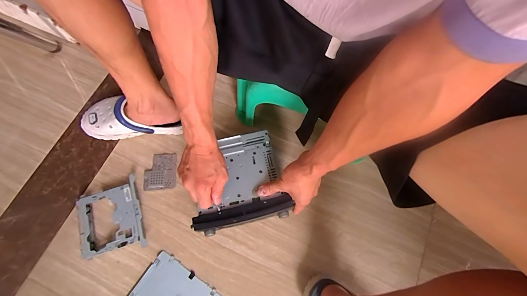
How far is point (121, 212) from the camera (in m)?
0.560
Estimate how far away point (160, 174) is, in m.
0.625
